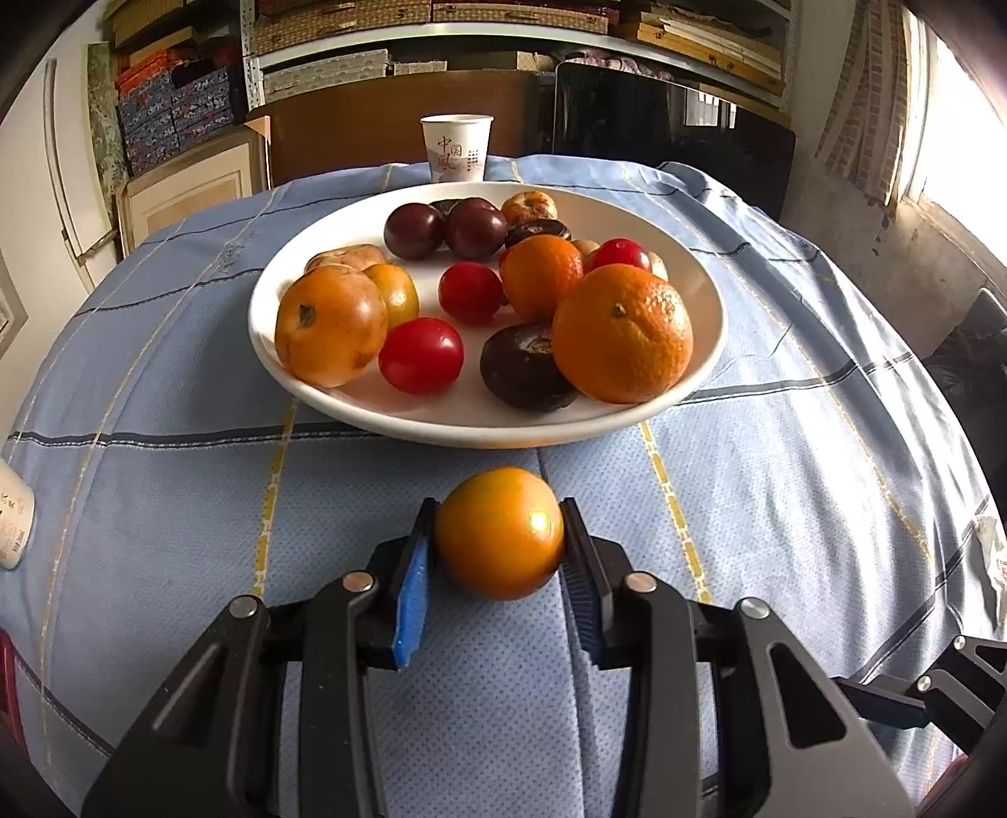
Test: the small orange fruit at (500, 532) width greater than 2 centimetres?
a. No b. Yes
b. Yes
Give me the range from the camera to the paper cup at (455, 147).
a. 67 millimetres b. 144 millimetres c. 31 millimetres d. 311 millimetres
d. 311 millimetres
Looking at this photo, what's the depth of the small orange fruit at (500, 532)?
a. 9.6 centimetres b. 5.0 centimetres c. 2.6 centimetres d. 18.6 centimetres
a. 9.6 centimetres
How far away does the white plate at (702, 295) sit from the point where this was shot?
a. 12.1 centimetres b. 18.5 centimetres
b. 18.5 centimetres
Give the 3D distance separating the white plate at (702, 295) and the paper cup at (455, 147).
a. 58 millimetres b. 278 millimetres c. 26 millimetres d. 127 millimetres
b. 278 millimetres
